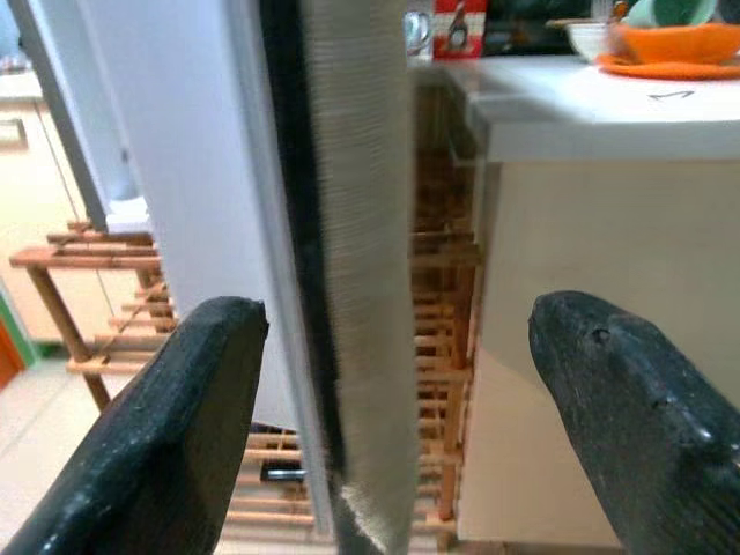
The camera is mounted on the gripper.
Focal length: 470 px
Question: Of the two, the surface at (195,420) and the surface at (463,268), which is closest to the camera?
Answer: the surface at (195,420)

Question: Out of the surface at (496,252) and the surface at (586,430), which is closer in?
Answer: the surface at (586,430)

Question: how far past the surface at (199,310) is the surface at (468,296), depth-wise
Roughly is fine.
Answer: 51 cm

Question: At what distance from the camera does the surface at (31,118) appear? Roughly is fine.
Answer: 103 cm

